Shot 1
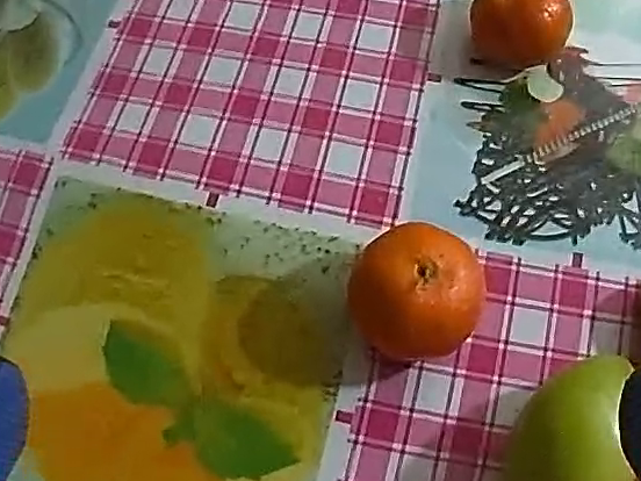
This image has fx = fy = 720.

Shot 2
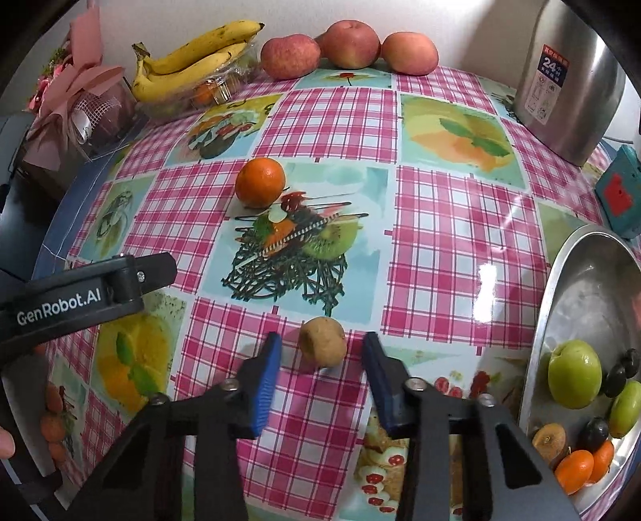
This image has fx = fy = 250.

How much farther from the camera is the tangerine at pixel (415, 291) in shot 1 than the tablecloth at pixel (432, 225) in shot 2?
44 mm
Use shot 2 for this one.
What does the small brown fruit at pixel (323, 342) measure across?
24 mm
